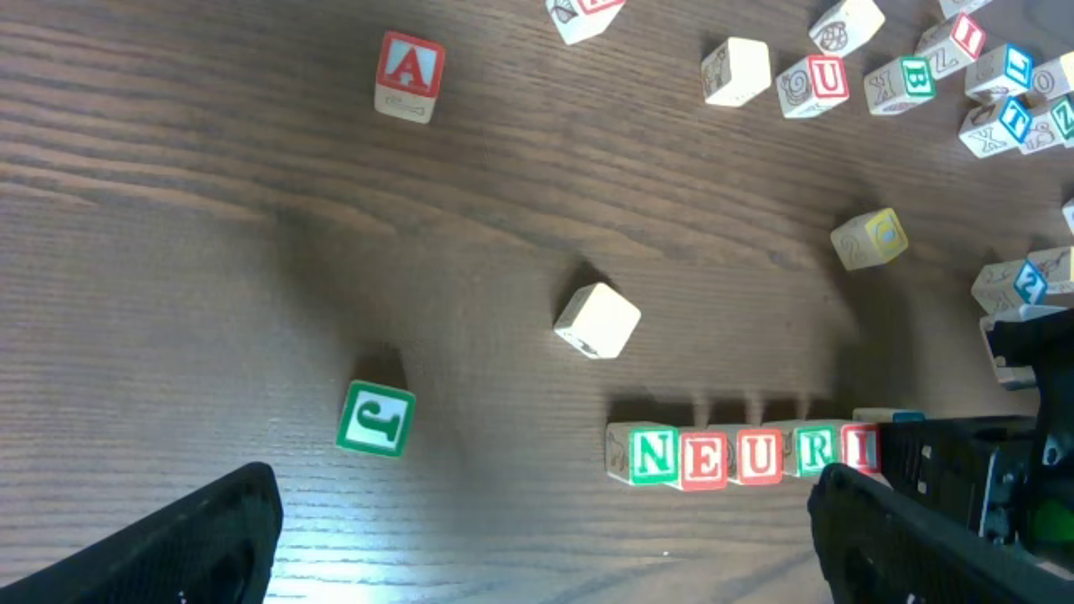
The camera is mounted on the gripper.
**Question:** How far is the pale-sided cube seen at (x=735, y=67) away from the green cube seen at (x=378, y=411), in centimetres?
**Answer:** Roughly 28.8 centimetres

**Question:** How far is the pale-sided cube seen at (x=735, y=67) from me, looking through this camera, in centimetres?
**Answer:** Roughly 33.4 centimetres

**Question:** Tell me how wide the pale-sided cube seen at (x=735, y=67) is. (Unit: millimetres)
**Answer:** Roughly 42 millimetres

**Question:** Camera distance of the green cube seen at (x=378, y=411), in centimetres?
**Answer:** Roughly 24.8 centimetres

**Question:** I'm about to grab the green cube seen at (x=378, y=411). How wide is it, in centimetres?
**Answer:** Roughly 2.9 centimetres

